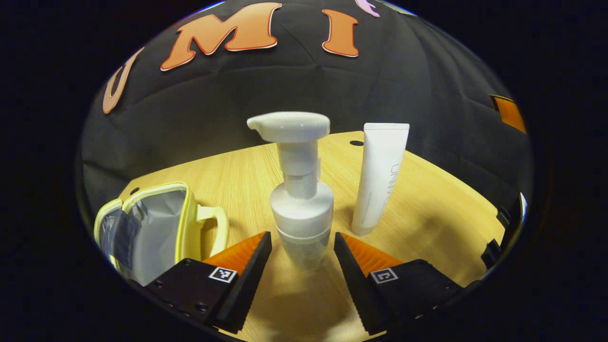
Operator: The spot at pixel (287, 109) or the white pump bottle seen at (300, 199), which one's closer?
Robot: the white pump bottle seen at (300, 199)
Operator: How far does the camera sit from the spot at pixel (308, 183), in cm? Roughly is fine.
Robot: Approximately 9 centimeters.
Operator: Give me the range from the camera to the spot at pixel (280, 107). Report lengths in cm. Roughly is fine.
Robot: The depth is 45 centimeters.
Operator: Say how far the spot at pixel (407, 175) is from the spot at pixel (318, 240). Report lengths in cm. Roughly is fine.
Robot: Around 35 centimeters.
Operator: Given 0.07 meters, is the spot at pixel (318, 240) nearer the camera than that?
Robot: nope
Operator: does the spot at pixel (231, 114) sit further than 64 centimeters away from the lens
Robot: nope
